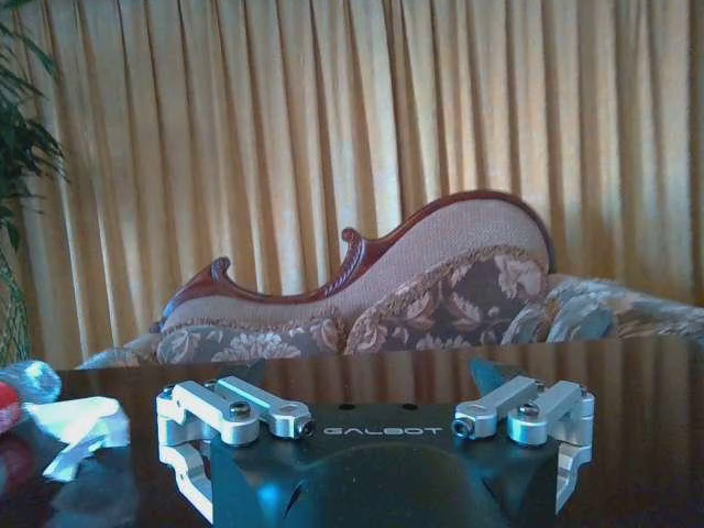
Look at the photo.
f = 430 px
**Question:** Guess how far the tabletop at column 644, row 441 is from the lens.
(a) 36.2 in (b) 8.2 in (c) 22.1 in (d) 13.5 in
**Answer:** (d) 13.5 in

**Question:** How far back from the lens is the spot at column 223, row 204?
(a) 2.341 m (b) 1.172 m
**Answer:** (a) 2.341 m

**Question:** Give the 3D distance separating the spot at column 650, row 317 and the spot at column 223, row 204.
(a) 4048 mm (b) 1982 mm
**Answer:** (b) 1982 mm

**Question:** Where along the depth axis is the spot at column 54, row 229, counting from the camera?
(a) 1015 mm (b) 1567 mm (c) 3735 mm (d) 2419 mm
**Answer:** (d) 2419 mm

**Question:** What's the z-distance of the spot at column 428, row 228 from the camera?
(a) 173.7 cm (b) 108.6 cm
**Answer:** (a) 173.7 cm

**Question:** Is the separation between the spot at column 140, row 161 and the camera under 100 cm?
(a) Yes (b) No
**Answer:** (b) No

